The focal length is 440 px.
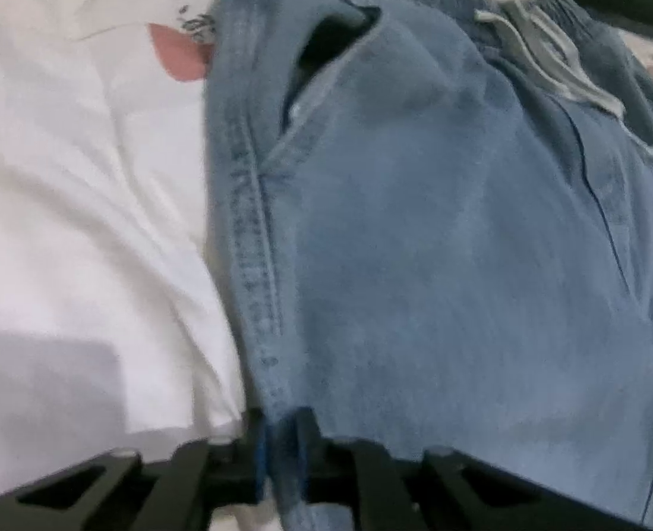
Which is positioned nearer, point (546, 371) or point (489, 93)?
point (546, 371)

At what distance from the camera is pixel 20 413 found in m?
0.105

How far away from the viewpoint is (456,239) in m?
0.179

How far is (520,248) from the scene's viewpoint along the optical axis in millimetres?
197

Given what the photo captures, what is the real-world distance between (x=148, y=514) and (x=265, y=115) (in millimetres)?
130

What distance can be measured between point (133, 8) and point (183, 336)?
5.59 inches

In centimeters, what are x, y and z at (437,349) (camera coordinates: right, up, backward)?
(4.2, -3.1, -16.1)

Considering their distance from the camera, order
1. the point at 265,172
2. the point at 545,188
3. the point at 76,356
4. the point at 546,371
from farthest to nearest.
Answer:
the point at 545,188
the point at 546,371
the point at 265,172
the point at 76,356

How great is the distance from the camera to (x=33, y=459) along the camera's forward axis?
4.06 inches

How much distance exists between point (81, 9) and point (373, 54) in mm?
125

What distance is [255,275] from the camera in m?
0.136

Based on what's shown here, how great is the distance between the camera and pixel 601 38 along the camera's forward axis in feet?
0.904

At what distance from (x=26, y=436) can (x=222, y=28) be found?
164mm

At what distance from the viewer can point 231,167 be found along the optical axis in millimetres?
145

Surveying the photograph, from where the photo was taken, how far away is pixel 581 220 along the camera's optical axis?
0.225m

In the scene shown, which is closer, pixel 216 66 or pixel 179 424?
pixel 179 424

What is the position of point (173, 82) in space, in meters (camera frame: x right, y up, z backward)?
(-0.055, 0.070, -0.151)

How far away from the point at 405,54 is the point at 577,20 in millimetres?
225

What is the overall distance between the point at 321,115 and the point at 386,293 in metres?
0.069

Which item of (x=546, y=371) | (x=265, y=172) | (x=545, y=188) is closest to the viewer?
(x=265, y=172)

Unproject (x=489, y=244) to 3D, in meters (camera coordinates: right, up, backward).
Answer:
(0.073, 0.011, -0.189)

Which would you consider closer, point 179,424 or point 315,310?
point 179,424

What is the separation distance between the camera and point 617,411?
0.689 ft
